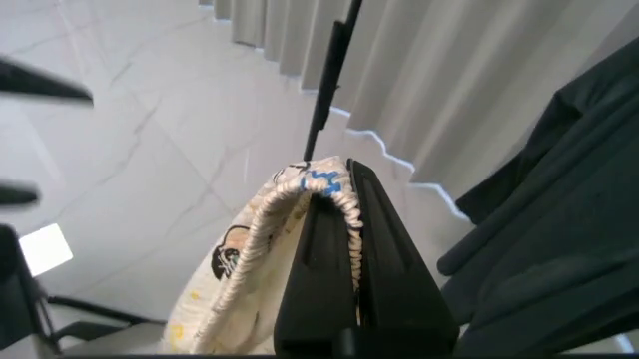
The surface at column 533, row 143 nearer to the lens than the surface at column 366, row 111?
yes
Estimate the camera's range to the surface at column 235, row 180. (Unit: meters)
1.27 metres
The surface at column 192, row 187 is how far from the camera? (Unit: meters)
1.21 metres
